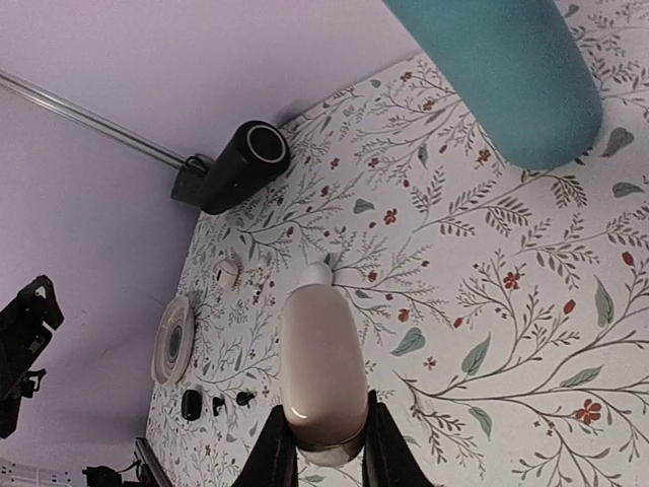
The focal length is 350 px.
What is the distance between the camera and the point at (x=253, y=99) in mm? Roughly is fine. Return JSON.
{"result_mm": 567}
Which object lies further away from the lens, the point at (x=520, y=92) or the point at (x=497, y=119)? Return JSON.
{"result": "point at (x=497, y=119)"}
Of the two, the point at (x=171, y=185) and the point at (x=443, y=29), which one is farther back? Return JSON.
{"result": "point at (x=171, y=185)"}
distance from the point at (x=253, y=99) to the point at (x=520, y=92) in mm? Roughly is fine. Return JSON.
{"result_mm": 497}
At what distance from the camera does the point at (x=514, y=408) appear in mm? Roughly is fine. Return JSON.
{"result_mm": 183}
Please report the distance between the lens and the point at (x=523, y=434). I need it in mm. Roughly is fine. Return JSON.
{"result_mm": 170}
